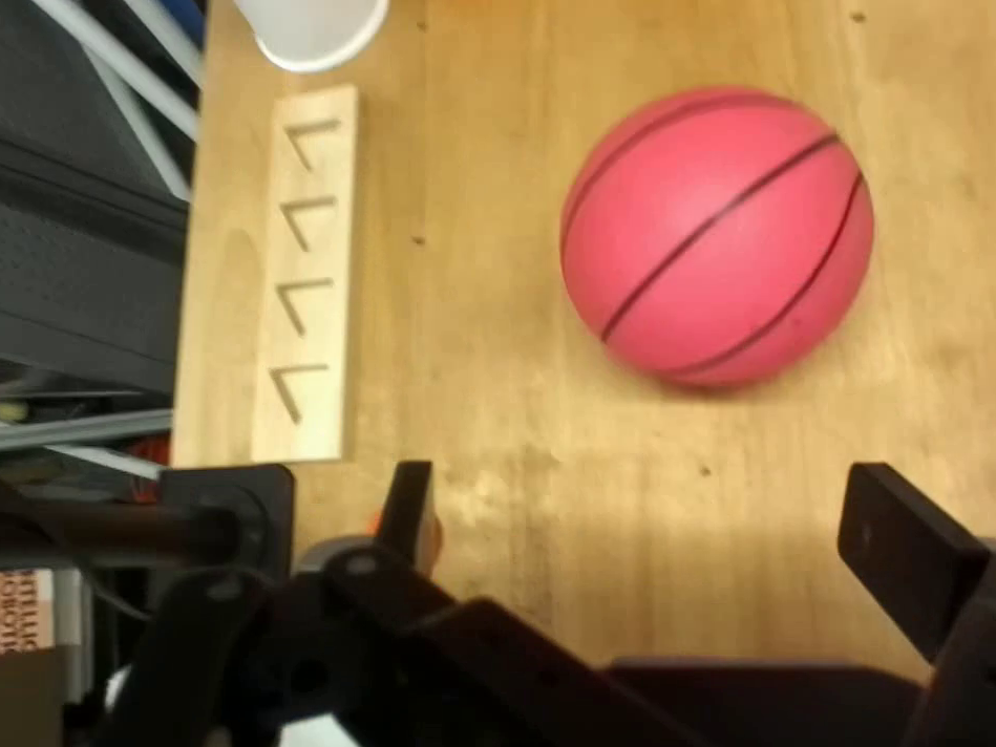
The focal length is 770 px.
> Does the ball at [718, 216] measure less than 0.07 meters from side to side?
no
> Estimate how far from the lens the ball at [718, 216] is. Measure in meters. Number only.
0.263
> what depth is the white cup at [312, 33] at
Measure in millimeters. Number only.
440
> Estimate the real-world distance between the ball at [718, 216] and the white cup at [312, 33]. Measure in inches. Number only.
11.5
